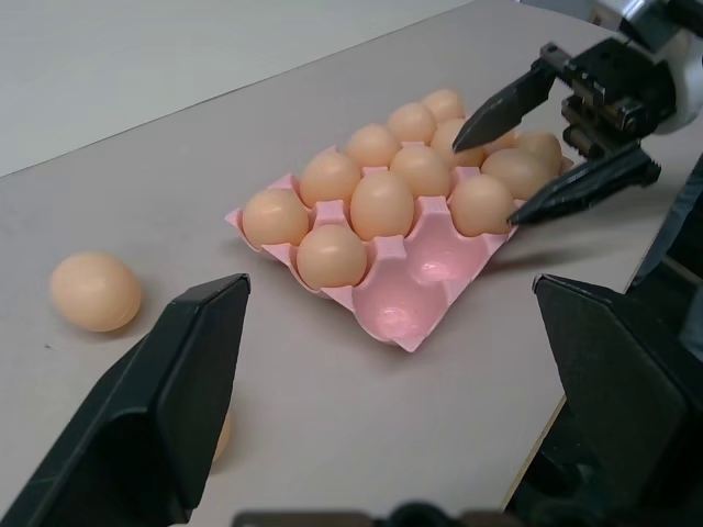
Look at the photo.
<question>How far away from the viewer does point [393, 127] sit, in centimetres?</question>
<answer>31.4cm</answer>
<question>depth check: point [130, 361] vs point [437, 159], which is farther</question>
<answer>Point [437, 159]</answer>
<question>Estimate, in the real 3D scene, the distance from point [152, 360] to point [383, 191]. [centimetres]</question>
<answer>19.8cm</answer>
